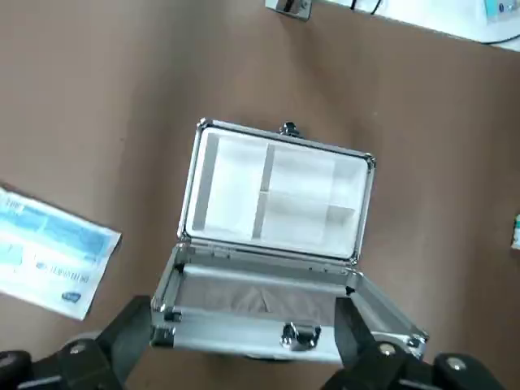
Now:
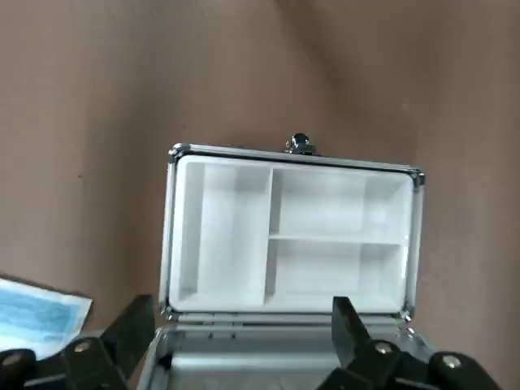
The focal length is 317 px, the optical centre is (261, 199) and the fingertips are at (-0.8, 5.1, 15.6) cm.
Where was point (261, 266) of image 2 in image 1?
[253, 212]
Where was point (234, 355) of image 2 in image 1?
[228, 270]
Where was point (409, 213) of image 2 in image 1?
[362, 187]
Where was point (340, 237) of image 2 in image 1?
[313, 199]
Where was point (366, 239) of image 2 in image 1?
[331, 202]
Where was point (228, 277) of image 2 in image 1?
[228, 218]
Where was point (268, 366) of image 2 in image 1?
[253, 279]
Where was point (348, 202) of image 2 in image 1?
[320, 175]
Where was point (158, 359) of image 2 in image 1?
[174, 265]
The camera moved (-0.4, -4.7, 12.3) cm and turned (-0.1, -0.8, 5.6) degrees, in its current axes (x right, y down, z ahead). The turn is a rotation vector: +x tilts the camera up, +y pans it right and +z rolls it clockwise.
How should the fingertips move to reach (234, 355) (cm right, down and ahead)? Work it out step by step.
Match in image 1: (228, 270)
Lens distortion: small
Without the rotation = (228, 270) rotated by (0.1, 0.8, -5.6) degrees = (240, 272)
Disparity in y = 272 − 355 = -83 px
Pixels from centre = 272 − 199 = 73 px
Depth = (focal length × move down − pixels from centre × move ahead) / disparity = (317 × (-4.7) − 73 × 12.3) / (-83) = (-1489.9 − 897.9) / (-83) = -2387.8 / (-83) = 28.8 cm
Right of the camera = (x − centre x) × depth / focal length = (234 − 261) × 28.8 / 317 = -2.5 cm
Down from the camera = (y − centre y) × depth / focal length = (355 − 199) × 28.8 / 317 = 14.2 cm
Offset = (right, down, depth) − fingertips = (-2.5, 14.2, 28.8) − (-0.8, 5.1, 15.6) = (-1.7, 9.1, 13.2) cm
Would closing now pinch that exact spot? no
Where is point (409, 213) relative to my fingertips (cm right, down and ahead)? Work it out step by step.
Match in image 1: (362, 187)
Lens distortion: small
Without the rotation = (362, 187) rotated by (0.1, 0.8, -5.6) degrees = (365, 176)
Disparity in x = 365 − 409 = -44 px
Pixels from centre = 365 − 261 = 104 px
Depth = (focal length × move right − pixels from centre × move ahead) / disparity = (317 × (-0.4) − 104 × 12.3) / (-44) = (-126.8 − 1279.2) / (-44) = -1406 / (-44) = 32.0 cm
Right of the camera ≈ 15.1 cm
Down from the camera ≈ 1.4 cm
Offset = (right, down, depth) − fingertips = (15.1, 1.4, 32.0) − (-0.8, 5.1, 15.6) = (15.9, -3.7, 16.4) cm
Would closing now pinch that exact spot? no
